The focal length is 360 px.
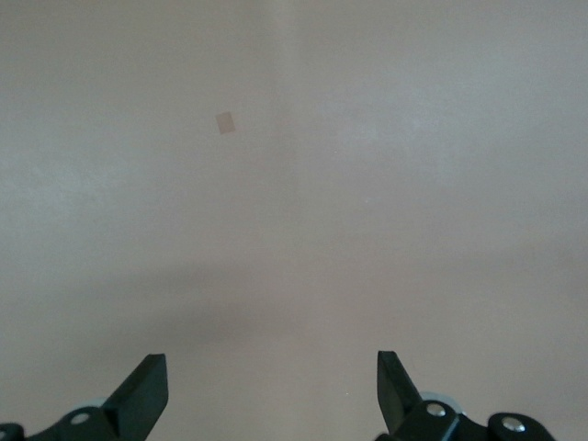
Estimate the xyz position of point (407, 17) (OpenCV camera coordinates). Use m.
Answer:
(0.162, -0.303, 0.518)

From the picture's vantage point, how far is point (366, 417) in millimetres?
592

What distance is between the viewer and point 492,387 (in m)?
0.588

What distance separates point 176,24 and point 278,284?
415 millimetres

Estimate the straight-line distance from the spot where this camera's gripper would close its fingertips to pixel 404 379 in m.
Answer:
0.064

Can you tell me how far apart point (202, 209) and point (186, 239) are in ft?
0.176

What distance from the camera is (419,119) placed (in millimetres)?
536

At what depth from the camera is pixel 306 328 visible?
572 millimetres

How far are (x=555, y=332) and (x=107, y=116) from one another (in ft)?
2.574

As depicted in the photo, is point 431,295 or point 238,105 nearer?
point 238,105

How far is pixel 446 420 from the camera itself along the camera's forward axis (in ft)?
0.323

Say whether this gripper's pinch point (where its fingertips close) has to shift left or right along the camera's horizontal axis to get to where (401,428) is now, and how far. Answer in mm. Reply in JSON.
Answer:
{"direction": "right", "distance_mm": 40}

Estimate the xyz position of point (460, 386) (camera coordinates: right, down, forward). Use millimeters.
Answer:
(273, 269, 587)

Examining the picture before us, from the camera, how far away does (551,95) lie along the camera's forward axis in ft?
1.752

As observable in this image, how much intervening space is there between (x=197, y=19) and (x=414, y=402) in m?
0.565

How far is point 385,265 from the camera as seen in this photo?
56.1 centimetres

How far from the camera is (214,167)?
0.540 meters

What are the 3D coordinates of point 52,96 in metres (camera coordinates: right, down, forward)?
(-0.362, -0.191, 0.524)

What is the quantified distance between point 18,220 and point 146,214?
198 mm

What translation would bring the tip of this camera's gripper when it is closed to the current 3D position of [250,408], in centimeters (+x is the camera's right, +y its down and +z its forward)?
(-6.7, 24.3, 42.3)

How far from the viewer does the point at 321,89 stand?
528 mm

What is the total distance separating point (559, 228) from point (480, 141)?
19.0 cm

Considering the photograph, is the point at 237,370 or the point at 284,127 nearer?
the point at 284,127

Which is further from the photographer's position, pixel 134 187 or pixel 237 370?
pixel 237 370

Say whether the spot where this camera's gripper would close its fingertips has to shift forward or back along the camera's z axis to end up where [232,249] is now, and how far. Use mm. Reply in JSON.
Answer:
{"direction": "forward", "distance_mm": 391}
